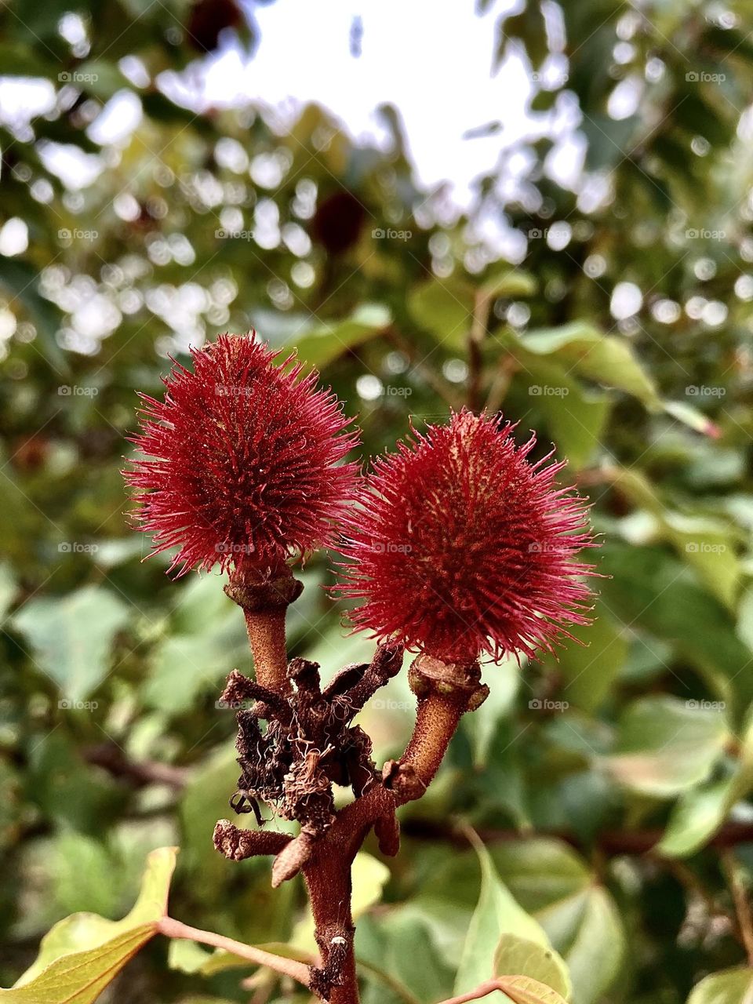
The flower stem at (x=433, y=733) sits 0.18 m from the camera.
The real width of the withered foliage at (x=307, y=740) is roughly 0.03 m.
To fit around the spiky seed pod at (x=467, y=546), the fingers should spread 0.04 m.
